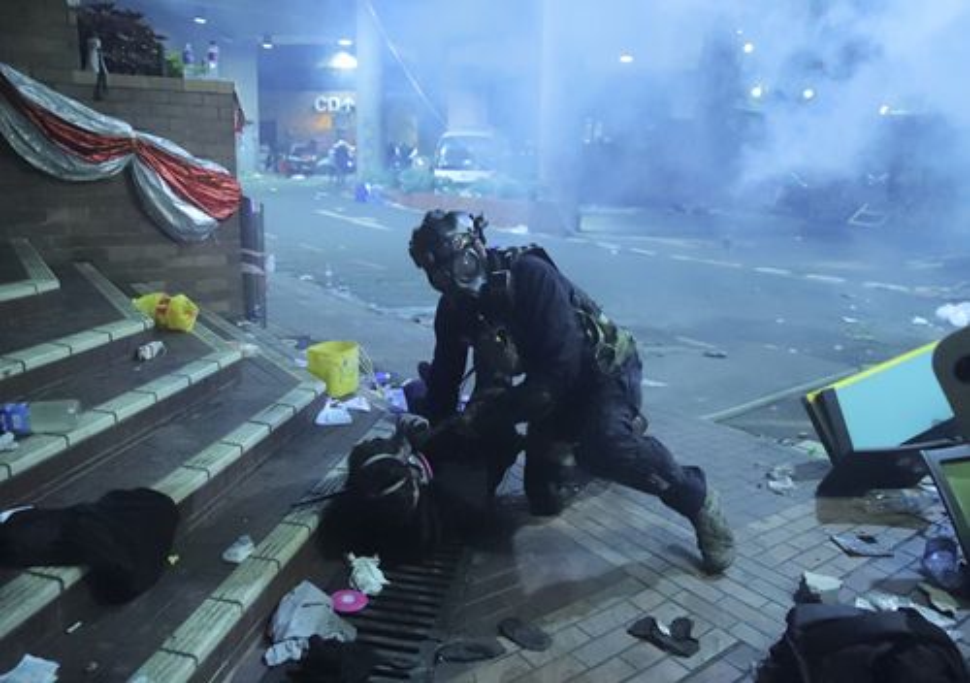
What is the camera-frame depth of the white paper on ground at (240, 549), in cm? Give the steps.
Edge pixels: (225, 562), (252, 537)
Physical span across the line of sight ≈ 15.6 cm
Apparent span = √((252 - 225)² + (562 - 537)²) = 37 px
Focal length ≈ 730 px
Depth = focal length × physical span / apparent span = 730 × 15.6 / 37 = 307.8 cm
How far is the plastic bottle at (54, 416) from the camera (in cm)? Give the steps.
Edge pixels: (29, 416), (79, 416)
Physical span across the line of sight ≈ 23.5 cm
Apparent span = 79 - 29 = 50 px
Depth = focal length × physical span / apparent span = 730 × 23.5 / 50 = 343.1 cm
